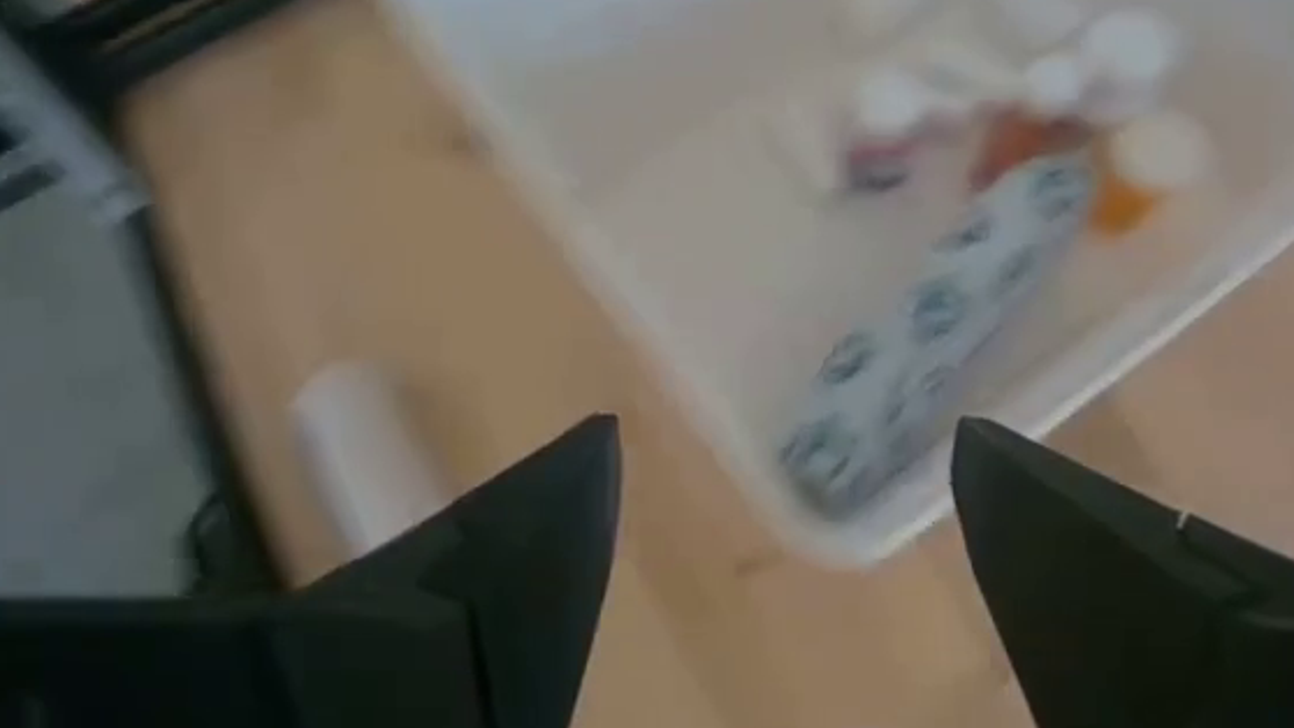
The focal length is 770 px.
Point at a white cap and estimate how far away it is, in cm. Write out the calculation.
Pixel: (1162, 144)
Endpoints: (1149, 114), (1174, 191)
Span in pixels = sqrt((1174 - 1149)^2 + (191 - 114)^2) = 81 px
Real span: about 4.4 cm
Depth = focal length * real span / span in pixels = 770 * 4.4 / 81 = 41.8 cm
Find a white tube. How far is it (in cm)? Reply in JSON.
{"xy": [379, 483], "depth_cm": 40.7}
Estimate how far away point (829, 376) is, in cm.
34.3
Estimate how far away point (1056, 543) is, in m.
0.08
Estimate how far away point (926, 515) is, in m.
0.22
